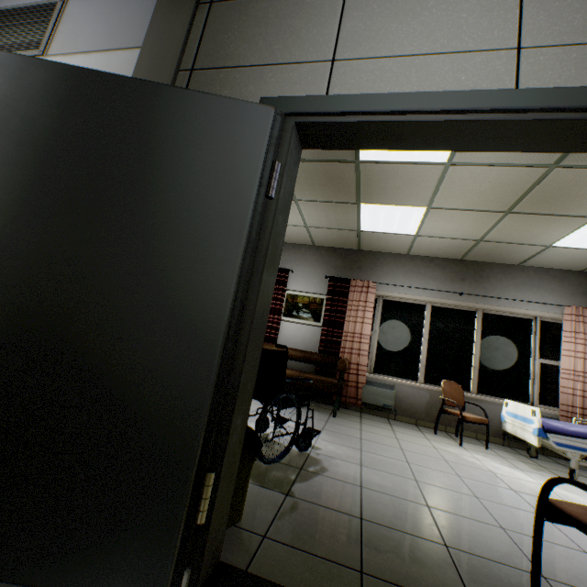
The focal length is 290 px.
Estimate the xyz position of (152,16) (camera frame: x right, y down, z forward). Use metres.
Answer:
(-0.87, -1.72, 1.82)

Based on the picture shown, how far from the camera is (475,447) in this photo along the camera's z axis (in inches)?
179

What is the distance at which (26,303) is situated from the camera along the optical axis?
1.16m

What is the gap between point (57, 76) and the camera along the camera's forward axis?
1.33m

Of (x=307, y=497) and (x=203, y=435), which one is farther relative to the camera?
(x=307, y=497)

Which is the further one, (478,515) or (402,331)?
(402,331)

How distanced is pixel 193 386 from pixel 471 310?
6.09 meters

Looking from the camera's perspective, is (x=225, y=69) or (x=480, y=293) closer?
(x=225, y=69)

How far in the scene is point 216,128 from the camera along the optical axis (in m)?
1.33

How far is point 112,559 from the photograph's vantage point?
40.5 inches

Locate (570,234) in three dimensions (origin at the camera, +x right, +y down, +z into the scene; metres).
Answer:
(4.02, -0.86, 4.27)

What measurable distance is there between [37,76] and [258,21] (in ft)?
3.78

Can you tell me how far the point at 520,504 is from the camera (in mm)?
2600

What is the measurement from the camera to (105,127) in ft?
4.27

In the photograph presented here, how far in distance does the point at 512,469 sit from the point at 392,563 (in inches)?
128

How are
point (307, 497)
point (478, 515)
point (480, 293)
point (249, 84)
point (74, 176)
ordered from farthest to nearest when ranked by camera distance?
1. point (480, 293)
2. point (478, 515)
3. point (307, 497)
4. point (249, 84)
5. point (74, 176)

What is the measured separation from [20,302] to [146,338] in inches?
20.3

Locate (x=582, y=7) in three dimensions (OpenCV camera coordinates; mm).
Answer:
(1238, -1223, 1256)

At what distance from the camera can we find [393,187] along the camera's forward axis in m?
3.92

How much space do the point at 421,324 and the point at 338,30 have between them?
542 centimetres

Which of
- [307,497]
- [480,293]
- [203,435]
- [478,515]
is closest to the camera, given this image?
[203,435]

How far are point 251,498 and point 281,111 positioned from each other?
7.43 feet

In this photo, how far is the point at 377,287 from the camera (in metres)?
6.14
